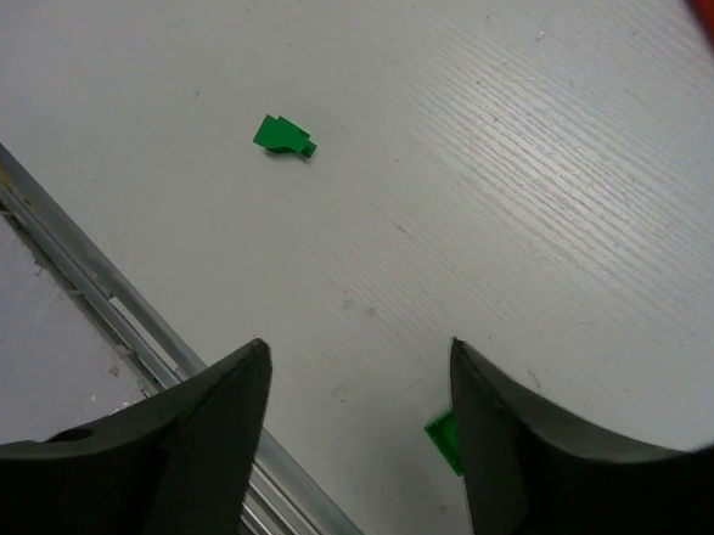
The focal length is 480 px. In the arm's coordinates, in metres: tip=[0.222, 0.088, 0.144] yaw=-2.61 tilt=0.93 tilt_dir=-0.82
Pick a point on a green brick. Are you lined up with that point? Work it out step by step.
Green brick: pixel (443, 438)
Spot straight below the gripper: (431, 328)
Gap right in the image ≈ 0.011 m
Gap up in the image ≈ -0.059 m
Image right, in the arm's axes = (cos(yaw), sin(yaw)) = (cos(-2.61), sin(-2.61)) = (-0.862, -0.507)
Image up, in the arm's axes = (-sin(yaw), cos(yaw)) = (0.507, -0.862)
Move = gap right × image right + gap up × image up = 0.011 × (-0.862, -0.507) + (-0.059) × (0.507, -0.862) = (-0.039, 0.045) m
New position = tip + move = (0.222, 0.088) + (-0.039, 0.045) = (0.183, 0.133) m
Length of the move = √((-0.039)² + 0.045²) = 0.060 m
Lined up (within 0.02 m)? 0.060 ≥ 0.02, so no
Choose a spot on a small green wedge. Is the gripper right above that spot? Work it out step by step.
Small green wedge: pixel (284, 134)
Spot straight below the gripper: (431, 328)
Gap right in the image ≈ -0.087 m
Gap up in the image ≈ 0.115 m
Image right, in the arm's axes = (cos(yaw), sin(yaw)) = (cos(-2.61), sin(-2.61)) = (-0.862, -0.507)
Image up, in the arm's axes = (-sin(yaw), cos(yaw)) = (0.507, -0.862)
Move = gap right × image right + gap up × image up = -0.087 × (-0.862, -0.507) + 0.115 × (0.507, -0.862) = (0.133, -0.055) m
New position = tip + move = (0.222, 0.088) + (0.133, -0.055) = (0.355, 0.033) m
Length of the move = √(0.133² + (-0.055)²) = 0.144 m
Lined up (within 0.02 m)? 0.144 ≥ 0.02, so no
